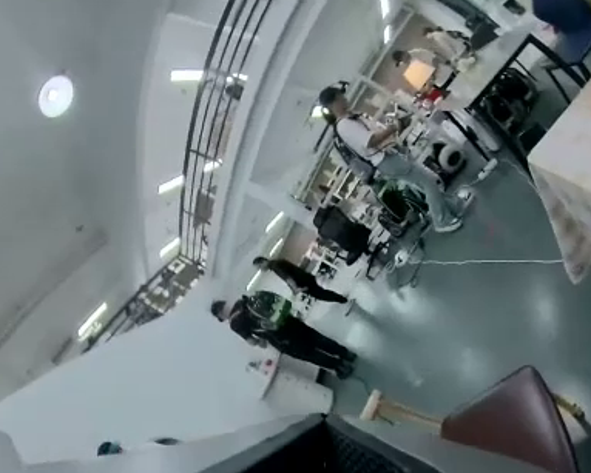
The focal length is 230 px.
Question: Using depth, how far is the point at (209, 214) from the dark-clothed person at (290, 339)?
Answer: roughly 344 centimeters

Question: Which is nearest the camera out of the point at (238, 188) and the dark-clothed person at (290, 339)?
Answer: The dark-clothed person at (290, 339), by the look of it.

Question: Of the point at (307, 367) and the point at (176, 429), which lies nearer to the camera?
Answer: The point at (176, 429) is nearer.

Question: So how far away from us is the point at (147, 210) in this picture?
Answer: It's about 611 centimeters away.

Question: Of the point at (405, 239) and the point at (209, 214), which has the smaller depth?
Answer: The point at (405, 239).

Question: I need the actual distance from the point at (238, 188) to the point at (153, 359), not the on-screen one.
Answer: Around 274 centimeters.

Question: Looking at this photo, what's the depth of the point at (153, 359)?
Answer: Depth: 211 centimeters.

